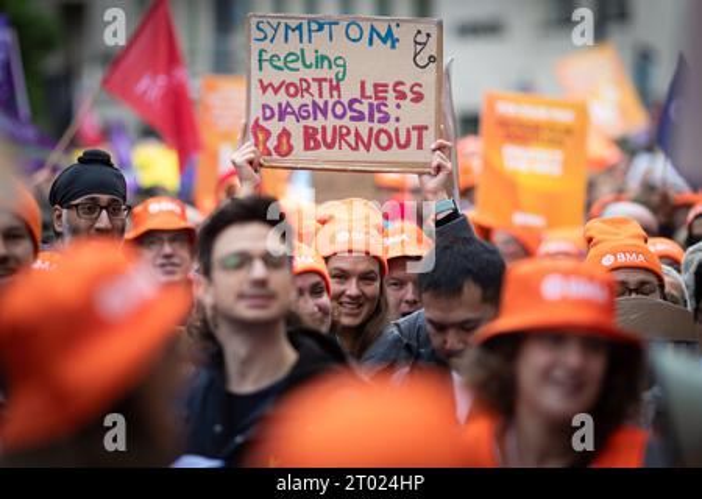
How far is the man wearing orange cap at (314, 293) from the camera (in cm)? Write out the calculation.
Opposite edges: (309, 247), (314, 329)
Physical span ~ 32.4 cm
Span in pixels = sqrt((314 - 309)**2 + (329 - 247)**2) = 82 px
Focal length ~ 3050 px
Depth = focal length * physical span / span in pixels = 3050 * 32.4 / 82 = 1205.1 cm
